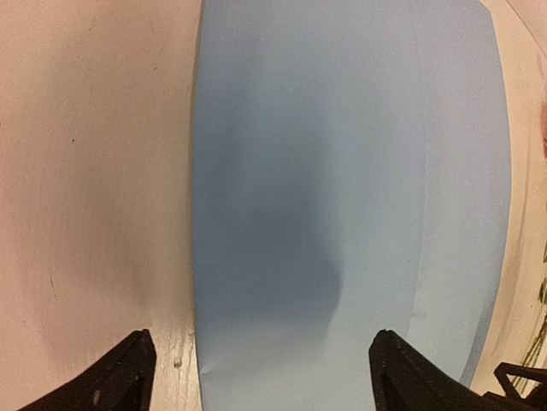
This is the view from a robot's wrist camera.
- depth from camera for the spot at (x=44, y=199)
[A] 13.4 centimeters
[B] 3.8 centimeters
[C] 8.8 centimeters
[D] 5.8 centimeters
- C
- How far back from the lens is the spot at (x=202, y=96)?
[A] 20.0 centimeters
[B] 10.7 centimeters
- B
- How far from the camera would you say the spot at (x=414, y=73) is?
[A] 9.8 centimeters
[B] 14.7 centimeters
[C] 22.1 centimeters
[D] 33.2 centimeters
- B
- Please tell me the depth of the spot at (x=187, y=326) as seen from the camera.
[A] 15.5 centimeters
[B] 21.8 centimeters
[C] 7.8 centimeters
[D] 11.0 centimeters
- D
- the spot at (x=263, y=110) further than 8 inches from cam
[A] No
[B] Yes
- A
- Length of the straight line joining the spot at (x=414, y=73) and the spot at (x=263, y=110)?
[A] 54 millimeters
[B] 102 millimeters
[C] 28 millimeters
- B
